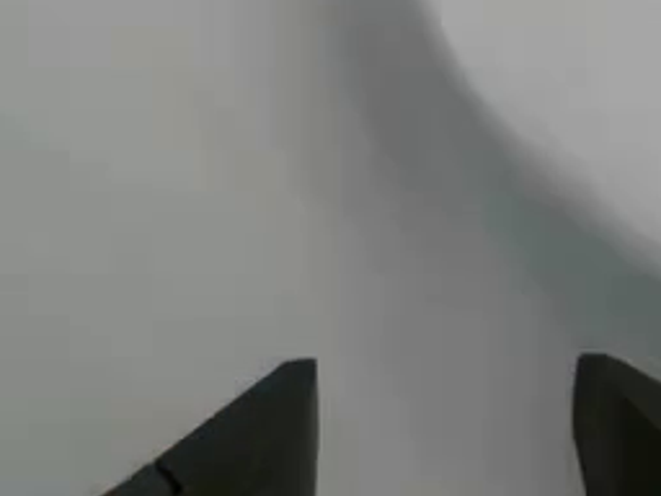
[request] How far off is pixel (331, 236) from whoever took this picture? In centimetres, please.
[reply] 15.6
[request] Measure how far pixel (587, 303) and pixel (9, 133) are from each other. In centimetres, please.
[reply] 11.4
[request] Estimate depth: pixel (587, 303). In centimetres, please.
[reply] 16.7
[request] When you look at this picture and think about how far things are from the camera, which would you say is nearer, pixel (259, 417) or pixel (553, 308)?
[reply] pixel (259, 417)
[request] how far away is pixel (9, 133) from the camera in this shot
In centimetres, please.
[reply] 14.5
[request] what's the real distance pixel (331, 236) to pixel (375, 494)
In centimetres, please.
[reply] 4.7
